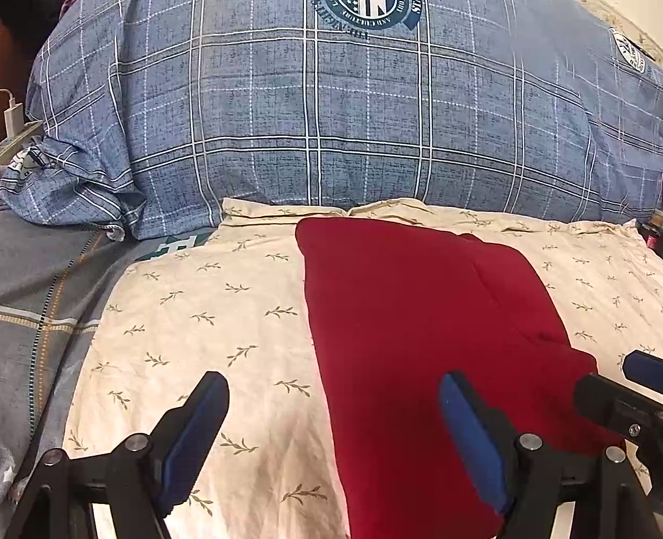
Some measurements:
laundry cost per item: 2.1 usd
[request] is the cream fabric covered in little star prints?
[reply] no, the little prints on it are leafy sprigs, not stars.
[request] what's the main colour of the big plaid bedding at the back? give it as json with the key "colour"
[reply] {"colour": "blue"}
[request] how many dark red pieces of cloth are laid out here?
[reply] just one
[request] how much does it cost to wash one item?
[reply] it costs 2.1 usd per item.
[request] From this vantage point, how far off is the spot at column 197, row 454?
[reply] 7.6 cm
